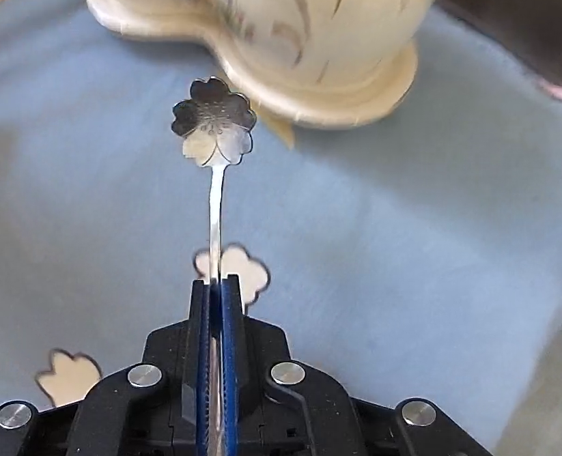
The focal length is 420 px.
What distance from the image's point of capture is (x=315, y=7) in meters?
0.124

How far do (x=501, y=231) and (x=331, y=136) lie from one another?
0.315ft

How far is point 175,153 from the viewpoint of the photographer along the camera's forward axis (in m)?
0.182

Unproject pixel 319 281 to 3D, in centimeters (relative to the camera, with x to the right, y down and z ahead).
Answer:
(1.6, 2.2, 17.1)

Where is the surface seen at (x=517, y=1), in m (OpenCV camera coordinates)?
(0.233, -0.202, 0.308)

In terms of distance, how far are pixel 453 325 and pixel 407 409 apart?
0.362 feet

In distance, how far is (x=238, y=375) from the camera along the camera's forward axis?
82 mm

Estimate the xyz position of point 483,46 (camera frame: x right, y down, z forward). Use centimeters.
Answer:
(12.5, -10.3, 21.4)

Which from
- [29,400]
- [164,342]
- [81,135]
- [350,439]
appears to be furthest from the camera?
[81,135]

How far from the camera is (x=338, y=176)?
0.187 metres

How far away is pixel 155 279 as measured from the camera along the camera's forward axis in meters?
0.164

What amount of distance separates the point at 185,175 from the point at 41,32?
13.0cm

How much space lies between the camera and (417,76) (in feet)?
0.672

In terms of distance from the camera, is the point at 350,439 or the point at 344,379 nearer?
the point at 350,439

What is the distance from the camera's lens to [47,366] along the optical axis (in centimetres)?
14.6

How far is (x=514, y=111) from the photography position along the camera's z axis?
0.206 m

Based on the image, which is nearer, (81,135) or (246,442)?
(246,442)

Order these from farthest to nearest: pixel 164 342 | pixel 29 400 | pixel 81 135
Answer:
pixel 81 135 > pixel 29 400 > pixel 164 342

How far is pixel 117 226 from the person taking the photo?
0.552 feet

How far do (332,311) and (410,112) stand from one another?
105 mm

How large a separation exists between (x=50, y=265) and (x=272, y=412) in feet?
0.419

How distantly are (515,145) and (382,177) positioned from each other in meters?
0.085

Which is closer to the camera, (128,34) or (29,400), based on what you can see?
(29,400)
